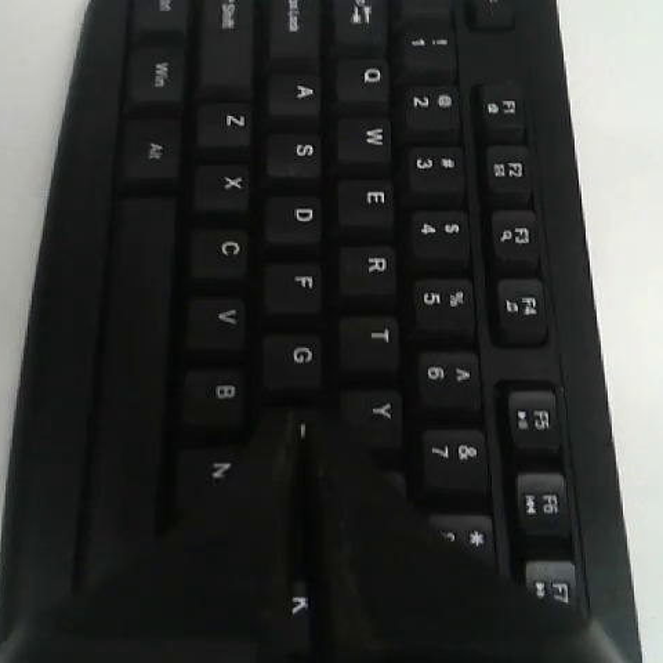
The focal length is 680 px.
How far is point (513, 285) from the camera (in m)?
0.169
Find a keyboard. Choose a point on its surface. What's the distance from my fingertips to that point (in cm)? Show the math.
Where the fingertips would meet: at (302, 493), depth ~ 12.0 cm
Keyboard: at (314, 200), depth ~ 17.8 cm
Ahead = object depth - fingertip depth = 17.8 - 12.0 = 5.8 cm
Right of the fingertips ~ 0.4 cm
Down from the fingertips ~ -6.0 cm
Straight-line distance = sqrt(ahead**2 + right**2 + down**2) = sqrt(5.8**2 + 0.4**2 + (-6.0)**2) = 8.4 cm
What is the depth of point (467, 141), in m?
0.184
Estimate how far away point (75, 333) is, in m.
0.172
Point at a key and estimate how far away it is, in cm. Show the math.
Pixel: (218, 51)
Opposite edges: (202, 49), (254, 50)
Size in pixels = sqrt((254 - 202)**2 + (50 - 49)**2) = 52 px
Actual size ~ 1.4 cm
Depth = focal length * actual size / size in pixels = 680 * 1.4 / 52 = 18.3 cm
